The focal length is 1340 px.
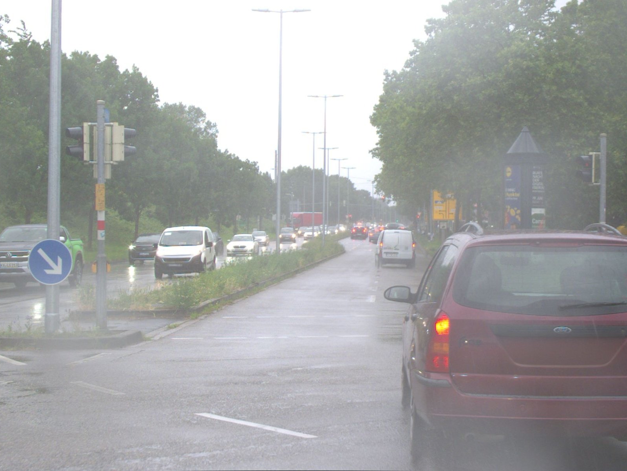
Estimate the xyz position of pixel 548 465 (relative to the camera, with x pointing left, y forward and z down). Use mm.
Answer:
(-1263, 7248, 1225)

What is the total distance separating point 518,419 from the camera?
23.8 ft

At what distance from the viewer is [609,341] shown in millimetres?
7241

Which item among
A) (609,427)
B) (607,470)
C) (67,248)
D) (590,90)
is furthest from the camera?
(590,90)

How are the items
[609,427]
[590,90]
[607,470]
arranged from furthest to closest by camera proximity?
[590,90], [607,470], [609,427]

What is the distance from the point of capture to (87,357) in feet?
57.0

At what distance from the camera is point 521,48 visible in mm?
51987

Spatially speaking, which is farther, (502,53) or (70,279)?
(502,53)

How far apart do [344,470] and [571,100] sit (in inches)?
2003

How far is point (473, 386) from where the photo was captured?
7356 mm

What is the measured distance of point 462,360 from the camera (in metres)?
7.39

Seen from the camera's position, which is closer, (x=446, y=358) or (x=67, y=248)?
(x=446, y=358)

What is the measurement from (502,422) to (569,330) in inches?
23.9

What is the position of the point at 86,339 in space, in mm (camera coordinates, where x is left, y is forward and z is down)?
(2860, 16897, 1299)

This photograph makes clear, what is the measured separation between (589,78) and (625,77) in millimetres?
1571

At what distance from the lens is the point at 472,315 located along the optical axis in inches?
291

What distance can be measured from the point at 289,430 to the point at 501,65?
152 ft

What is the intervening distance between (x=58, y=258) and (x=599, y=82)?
41741 mm

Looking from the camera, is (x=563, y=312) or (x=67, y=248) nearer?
(x=563, y=312)

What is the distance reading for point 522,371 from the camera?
24.0ft

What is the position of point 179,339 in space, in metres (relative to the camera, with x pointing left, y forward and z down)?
(1.76, 17.64, 1.35)

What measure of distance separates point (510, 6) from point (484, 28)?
5.31 feet

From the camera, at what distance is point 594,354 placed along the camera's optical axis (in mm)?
7245
